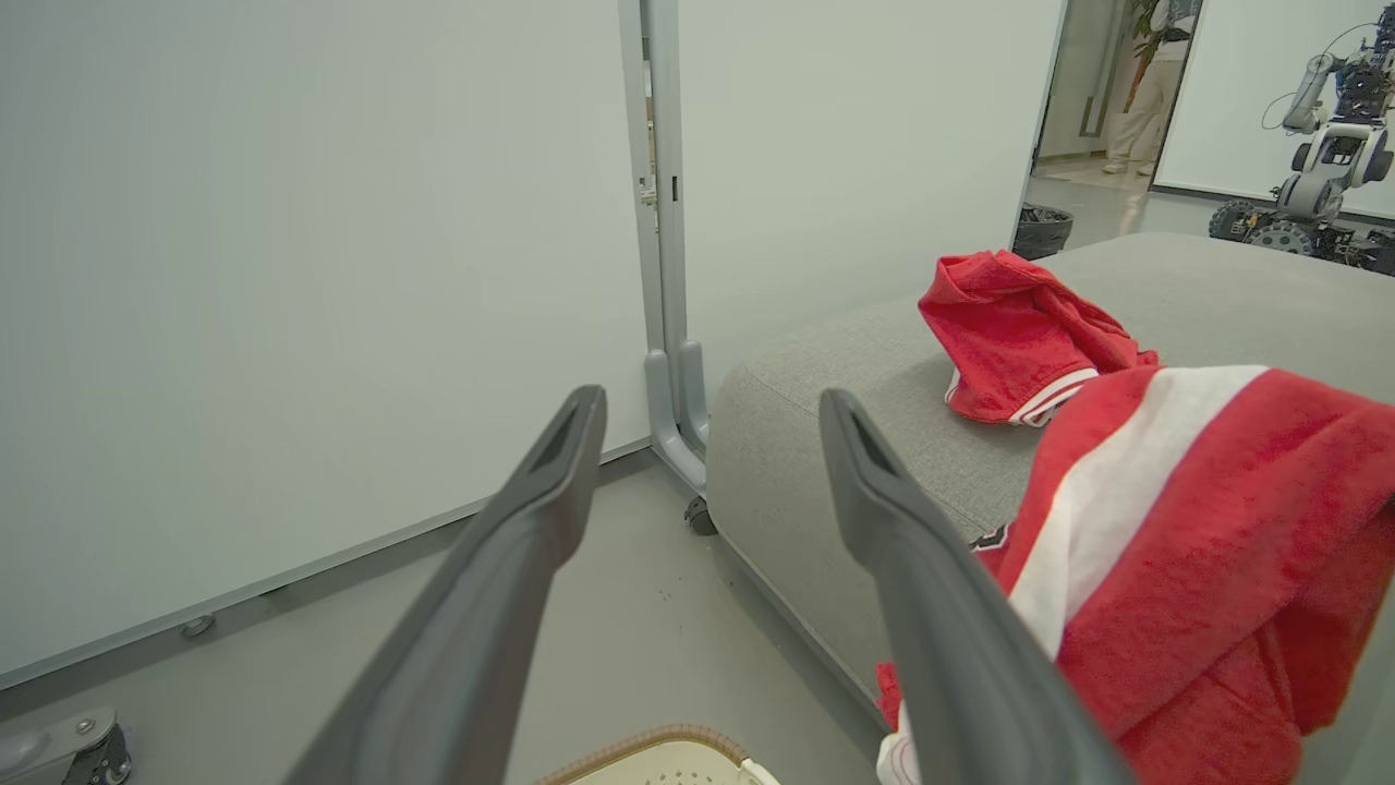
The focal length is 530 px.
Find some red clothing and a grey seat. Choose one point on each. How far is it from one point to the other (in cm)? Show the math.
Red clothing: at (1029, 339), depth ≈ 41.0 cm
Grey seat: at (1223, 303), depth ≈ 62.8 cm
Offset in the image plane ≈ 39.3 cm
Depth offset = 62.8 - 41.0 = 21.8 cm
Total distance = √(offset in the image plane² + depth offset²) = √(39.3² + 21.8²) = 44.9 cm
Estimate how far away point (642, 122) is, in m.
0.720
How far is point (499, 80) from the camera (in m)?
0.607
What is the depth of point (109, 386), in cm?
50.8
